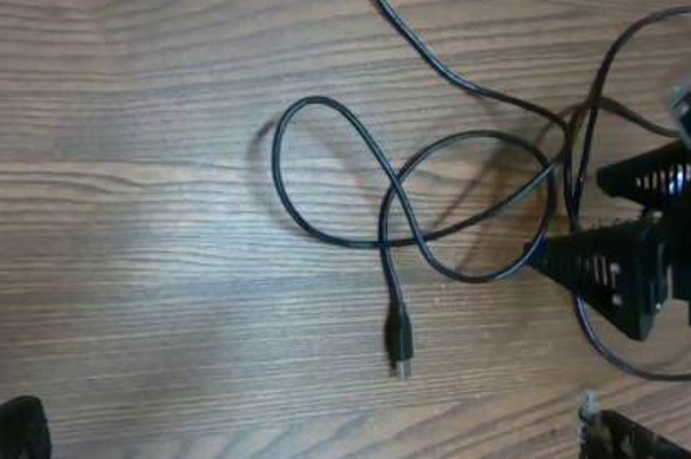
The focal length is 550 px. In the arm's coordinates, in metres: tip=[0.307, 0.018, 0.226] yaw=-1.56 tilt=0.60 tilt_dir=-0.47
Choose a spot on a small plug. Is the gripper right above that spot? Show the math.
Small plug: pixel (400, 330)
Where the gripper would land: (200, 320)
Error right in the image ~ 0.126 m
Error up in the image ~ -0.009 m
Image right, in the arm's axes = (cos(yaw), sin(yaw)) = (cos(-1.56), sin(-1.56)) = (0.011, -1.000)
Image up, in the arm's axes = (-sin(yaw), cos(yaw)) = (1.000, 0.011)
Move = error right * image right + error up * image up = 0.126 * (0.011, -1.000) + (-0.009) * (1.000, 0.011) = (-0.008, -0.126) m
Target = tip + move = (0.307, 0.018) + (-0.008, -0.126) = (0.299, -0.108) m
Distance to move = sqrt((-0.008)**2 + (-0.126)**2) = 0.126 m
Lined up (within 0.02 m)? 0.126 >= 0.02, so no
